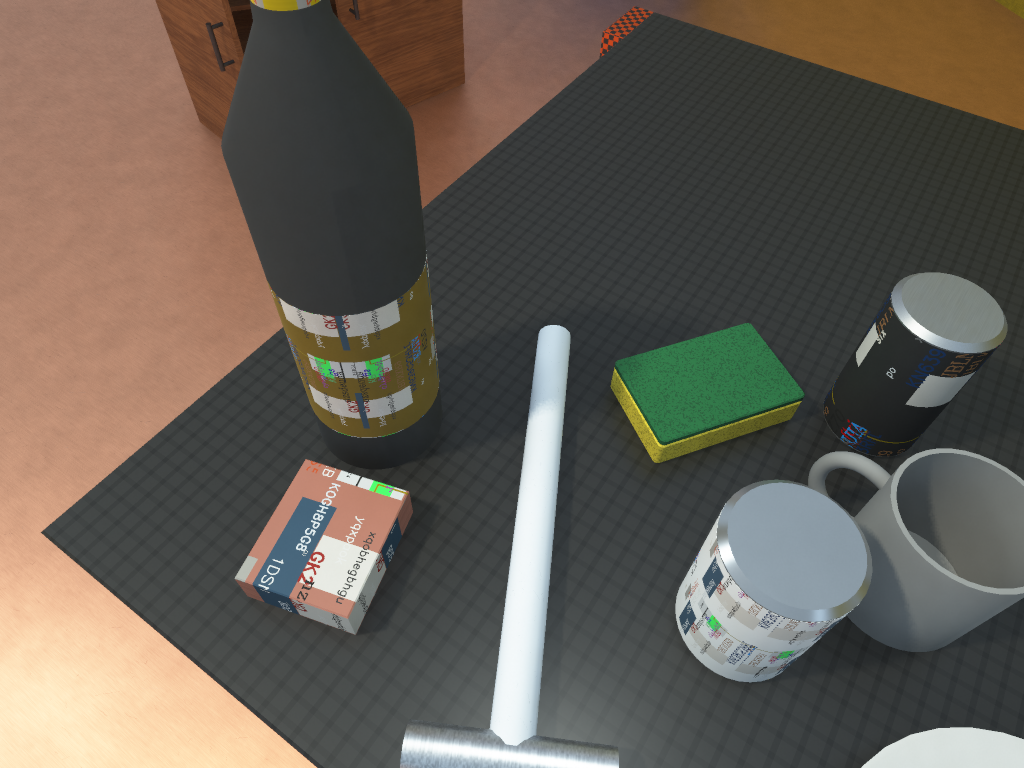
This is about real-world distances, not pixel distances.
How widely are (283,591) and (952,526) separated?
1.327 feet

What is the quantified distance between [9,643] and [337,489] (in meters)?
1.008

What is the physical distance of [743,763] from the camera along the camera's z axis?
0.385 meters

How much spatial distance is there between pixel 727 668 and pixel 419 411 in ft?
0.779

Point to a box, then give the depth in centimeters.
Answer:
(327, 546), 42.4 centimeters

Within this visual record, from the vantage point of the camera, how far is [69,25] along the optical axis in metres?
2.276

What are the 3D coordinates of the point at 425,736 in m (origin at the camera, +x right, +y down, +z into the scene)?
(-0.044, 0.181, 0.366)

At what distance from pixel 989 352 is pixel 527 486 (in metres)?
0.284

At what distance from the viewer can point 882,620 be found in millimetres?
410

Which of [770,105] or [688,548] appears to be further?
[770,105]

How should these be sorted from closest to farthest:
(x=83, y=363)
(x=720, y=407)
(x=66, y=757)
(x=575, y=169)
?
1. (x=720, y=407)
2. (x=575, y=169)
3. (x=66, y=757)
4. (x=83, y=363)

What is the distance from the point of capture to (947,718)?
401 mm

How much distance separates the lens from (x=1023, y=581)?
0.379 m

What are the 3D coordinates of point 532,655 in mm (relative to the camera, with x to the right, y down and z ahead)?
(11, 150, 394)

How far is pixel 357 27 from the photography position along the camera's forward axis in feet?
5.815

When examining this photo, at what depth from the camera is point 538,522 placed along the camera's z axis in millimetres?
441

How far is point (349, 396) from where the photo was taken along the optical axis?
16.64 inches

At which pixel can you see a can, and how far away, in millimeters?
(913, 362), 428 millimeters

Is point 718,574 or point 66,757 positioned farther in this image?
point 66,757
